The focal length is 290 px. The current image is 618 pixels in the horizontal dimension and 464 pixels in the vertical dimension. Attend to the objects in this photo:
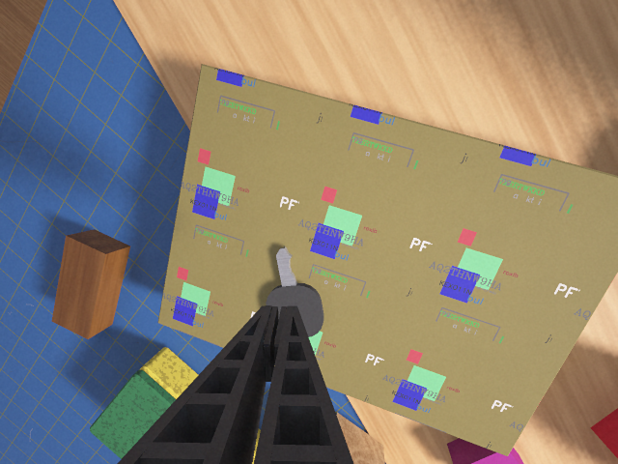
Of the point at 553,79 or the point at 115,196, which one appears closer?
the point at 553,79

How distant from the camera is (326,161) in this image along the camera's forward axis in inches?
5.03

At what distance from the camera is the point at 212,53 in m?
0.15

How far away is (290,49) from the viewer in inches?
5.66

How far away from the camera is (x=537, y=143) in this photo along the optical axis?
0.13 m

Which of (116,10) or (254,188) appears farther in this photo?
(116,10)

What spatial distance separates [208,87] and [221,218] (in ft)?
0.20

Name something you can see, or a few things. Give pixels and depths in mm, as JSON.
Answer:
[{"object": "box", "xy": [391, 250], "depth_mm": 131}, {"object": "key", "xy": [296, 296], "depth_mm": 140}, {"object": "block", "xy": [90, 282], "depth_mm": 174}]

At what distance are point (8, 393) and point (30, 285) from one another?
0.11 m

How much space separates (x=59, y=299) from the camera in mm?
181

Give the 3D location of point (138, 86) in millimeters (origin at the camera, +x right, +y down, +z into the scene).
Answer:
(-96, -82, 163)

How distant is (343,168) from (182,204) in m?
0.08

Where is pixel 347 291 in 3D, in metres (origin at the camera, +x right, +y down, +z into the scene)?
(0.018, 0.028, 0.138)

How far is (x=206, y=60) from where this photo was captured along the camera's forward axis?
152 mm

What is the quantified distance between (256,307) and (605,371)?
0.601 feet

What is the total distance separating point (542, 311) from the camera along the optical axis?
12.5 cm

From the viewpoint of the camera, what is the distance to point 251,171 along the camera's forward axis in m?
0.14
